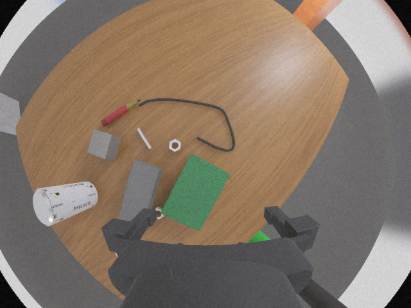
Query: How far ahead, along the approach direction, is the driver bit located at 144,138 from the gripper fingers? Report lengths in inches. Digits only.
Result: 4.6
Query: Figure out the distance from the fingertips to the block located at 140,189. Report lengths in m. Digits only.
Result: 0.121
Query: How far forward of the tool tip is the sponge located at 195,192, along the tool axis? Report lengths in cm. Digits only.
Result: 9.6
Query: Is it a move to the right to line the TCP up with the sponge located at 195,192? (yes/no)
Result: No
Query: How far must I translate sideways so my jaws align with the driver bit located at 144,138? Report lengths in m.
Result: left: 0.117
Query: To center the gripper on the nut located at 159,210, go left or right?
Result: left
